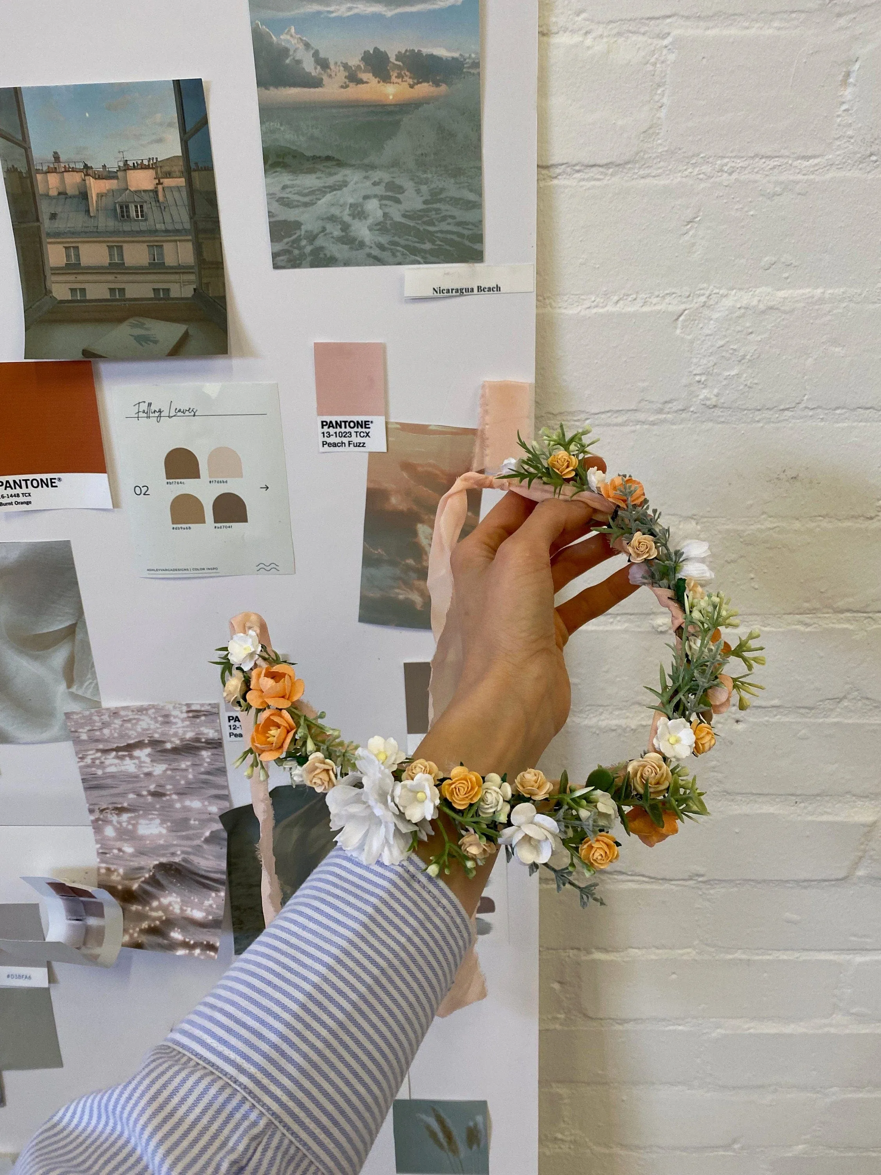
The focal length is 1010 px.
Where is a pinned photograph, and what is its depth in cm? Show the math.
Position in the image: (157, 819)
Endpoints: (139, 706), (181, 953)
Apparent span = √((181 − 139)² + (953 − 706)²) = 251 px
Real span ≈ 14.8 cm
Distance = focal length × real span ÷ apparent span = 1010 × 14.8 ÷ 251 = 59.6 cm
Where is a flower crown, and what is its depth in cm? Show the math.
Position in the image: (524, 801)
Endpoints: (247, 773), (754, 632)
Apparent span = √((754 − 247)² + (773 − 632)²) = 526 px
Real span ≈ 22.6 cm
Distance = focal length × real span ÷ apparent span = 1010 × 22.6 ÷ 526 = 43.4 cm
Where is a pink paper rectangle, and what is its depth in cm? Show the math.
Position in the image: (350, 378)
Endpoints: (333, 343), (369, 415)
Apparent span = √((369 − 333)² + (415 − 343)²) = 80 px
Real span ≈ 4.1 cm
Distance = focal length × real span ÷ apparent span = 1010 × 4.1 ÷ 80 = 51.8 cm
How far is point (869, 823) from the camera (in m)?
0.61
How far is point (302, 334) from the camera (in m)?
0.51
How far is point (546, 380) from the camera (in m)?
0.53
